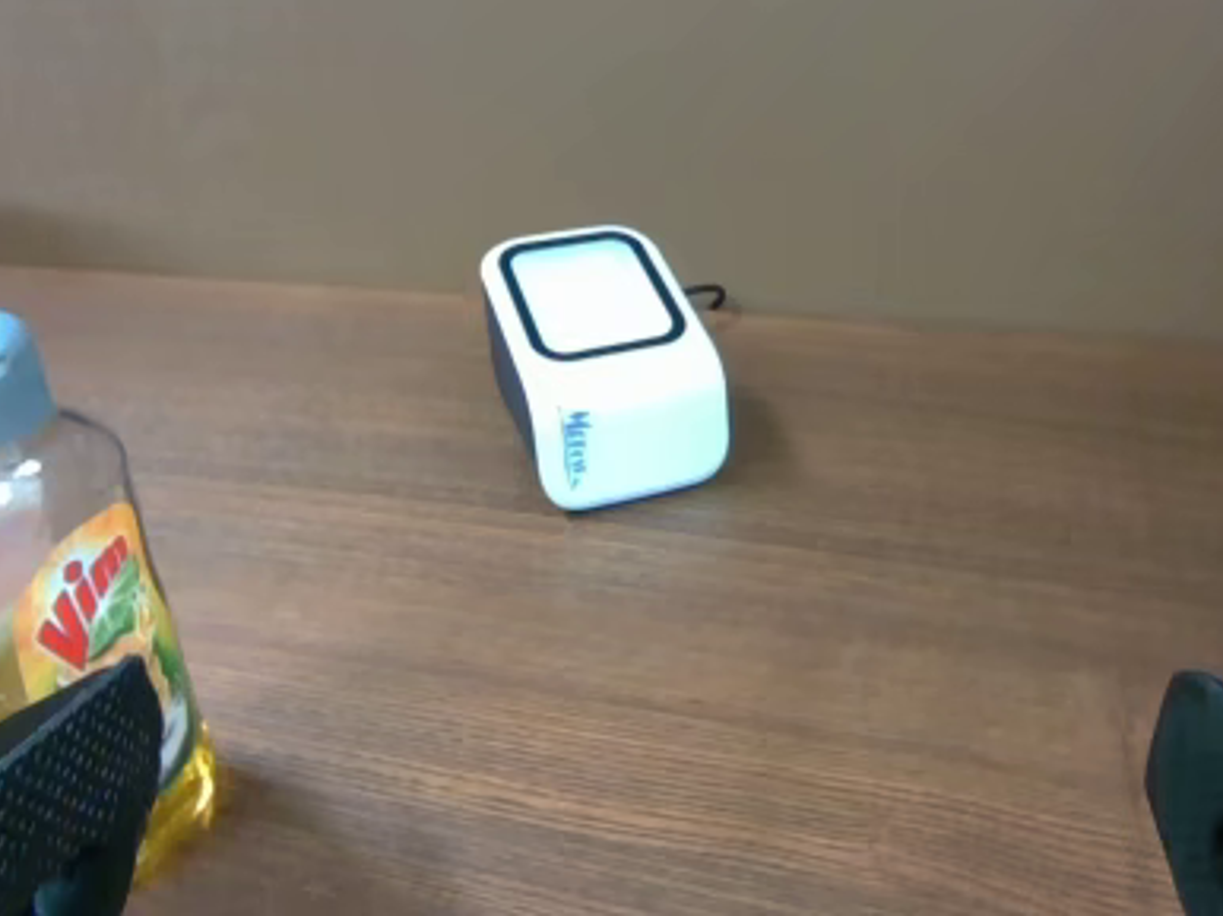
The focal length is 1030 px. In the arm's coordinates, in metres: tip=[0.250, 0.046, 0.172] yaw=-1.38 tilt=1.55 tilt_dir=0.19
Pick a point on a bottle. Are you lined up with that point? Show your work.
Bottle: pixel (20, 556)
Where the gripper would land if lowered vertically: below the picture
Gap right in the picture ≈ -0.155 m
Gap up in the picture ≈ 0.127 m
Picture right, in the arm's axes = (cos(yaw), sin(yaw)) = (cos(-1.38), sin(-1.38)) = (0.190, -0.982)
Picture up, in the arm's axes = (-sin(yaw), cos(yaw)) = (0.982, 0.190)
Move = gap right × picture right + gap up × picture up = -0.155 × (0.190, -0.982) + 0.127 × (0.982, 0.190) = (0.095, 0.176) m
New position = tip + move = (0.250, 0.046) + (0.095, 0.176) = (0.345, 0.222) m
Length of the move = √(0.095² + 0.176²) = 0.200 m
Lined up (within 0.02 m)? 0.200 ≥ 0.02, so no
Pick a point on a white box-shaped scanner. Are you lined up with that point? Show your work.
White box-shaped scanner: pixel (606, 359)
Where the gripper would land if lowered vertically: below the picture
Gap right in the picture ≈ -0.025 m
Gap up in the picture ≈ 0.328 m
Picture right, in the arm's axes = (cos(yaw), sin(yaw)) = (cos(-1.38), sin(-1.38)) = (0.190, -0.982)
Picture up, in the arm's axes = (-sin(yaw), cos(yaw)) = (0.982, 0.190)
Move = gap right × picture right + gap up × picture up = -0.025 × (0.190, -0.982) + 0.328 × (0.982, 0.190) = (0.317, 0.087) m
New position = tip + move = (0.250, 0.046) + (0.317, 0.087) = (0.567, 0.133) m
Length of the move = √(0.317² + 0.087²) = 0.329 m
Lined up (within 0.02 m)? 0.329 ≥ 0.02, so no
